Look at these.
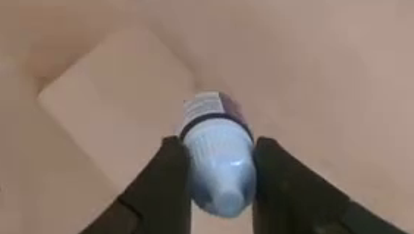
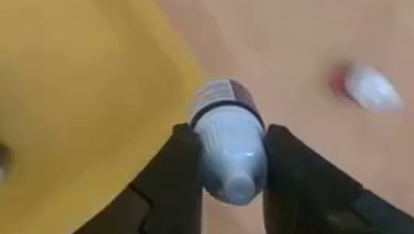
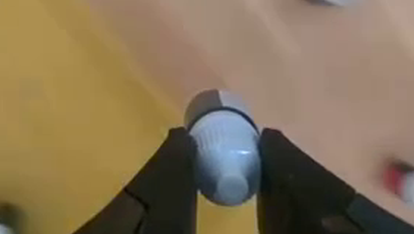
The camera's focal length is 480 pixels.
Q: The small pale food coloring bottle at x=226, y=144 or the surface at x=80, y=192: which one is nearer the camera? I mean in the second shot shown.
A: the small pale food coloring bottle at x=226, y=144
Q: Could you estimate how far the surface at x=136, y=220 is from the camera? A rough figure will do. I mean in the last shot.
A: 0.07 m
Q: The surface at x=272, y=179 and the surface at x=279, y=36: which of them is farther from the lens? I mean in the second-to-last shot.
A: the surface at x=279, y=36
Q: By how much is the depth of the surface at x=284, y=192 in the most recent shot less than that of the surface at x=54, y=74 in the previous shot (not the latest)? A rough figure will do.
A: 0.17 m
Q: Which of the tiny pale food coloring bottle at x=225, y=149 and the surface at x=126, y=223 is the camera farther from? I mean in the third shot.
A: the tiny pale food coloring bottle at x=225, y=149
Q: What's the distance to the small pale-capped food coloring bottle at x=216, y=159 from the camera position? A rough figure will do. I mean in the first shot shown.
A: 0.10 m
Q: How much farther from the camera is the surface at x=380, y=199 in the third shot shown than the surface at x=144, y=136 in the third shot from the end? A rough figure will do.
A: 0.11 m
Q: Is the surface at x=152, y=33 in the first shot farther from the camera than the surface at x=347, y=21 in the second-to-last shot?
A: no
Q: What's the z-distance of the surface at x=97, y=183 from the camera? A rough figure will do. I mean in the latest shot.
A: 0.25 m
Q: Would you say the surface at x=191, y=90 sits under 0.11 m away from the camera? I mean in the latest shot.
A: no
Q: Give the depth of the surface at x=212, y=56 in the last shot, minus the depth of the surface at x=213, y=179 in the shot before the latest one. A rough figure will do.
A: 0.15 m
